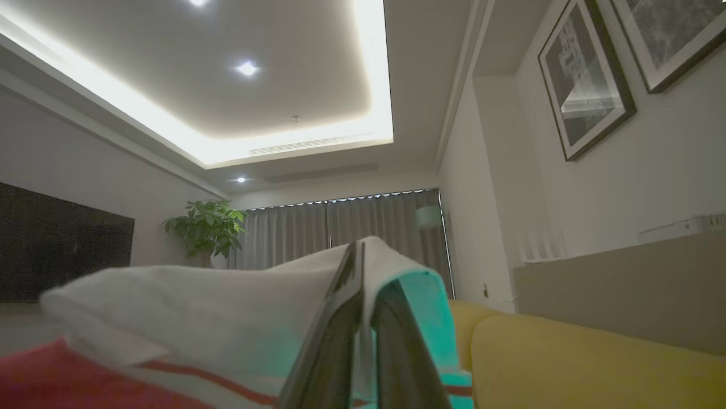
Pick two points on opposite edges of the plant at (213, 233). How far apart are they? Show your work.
True size ~ 72.5 cm
Endpoints: (188, 202), (229, 251)
Size in the image = sqrt((229 - 188)**2 + (251 - 202)**2) = 64 px
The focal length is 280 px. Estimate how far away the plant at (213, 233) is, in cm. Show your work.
Depth = focal length * true size / size in the image = 280 * 72.5 / 64 = 317.2 cm
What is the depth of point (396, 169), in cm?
373.6
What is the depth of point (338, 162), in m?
3.461
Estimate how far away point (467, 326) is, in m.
1.426
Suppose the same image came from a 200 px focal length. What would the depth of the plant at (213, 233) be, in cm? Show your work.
Depth = focal length * true size / size in the image = 200 * 72.5 / 64 = 226.6 cm
